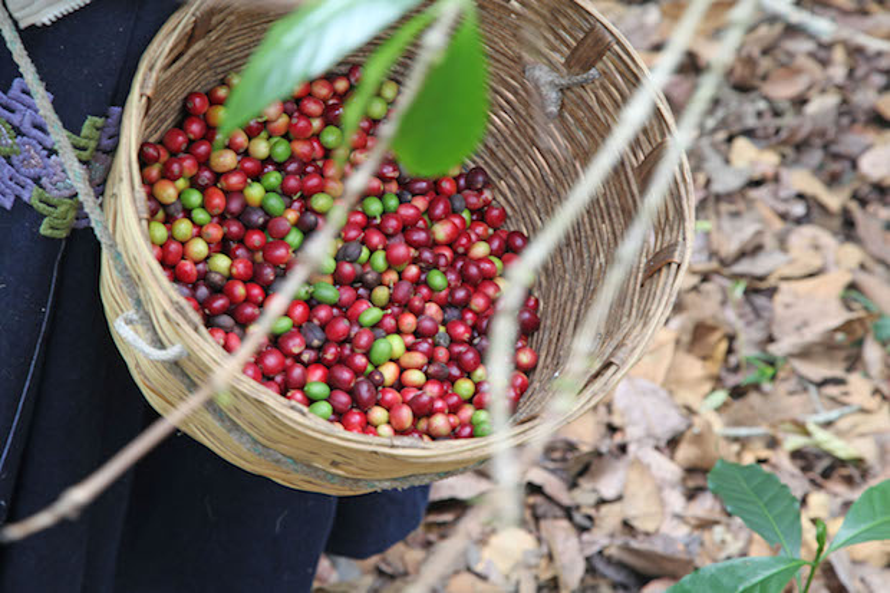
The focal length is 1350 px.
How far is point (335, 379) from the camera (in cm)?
98.9
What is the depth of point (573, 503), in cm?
135.6
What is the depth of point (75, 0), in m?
0.815
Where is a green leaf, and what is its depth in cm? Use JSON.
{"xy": [760, 503], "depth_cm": 99.1}
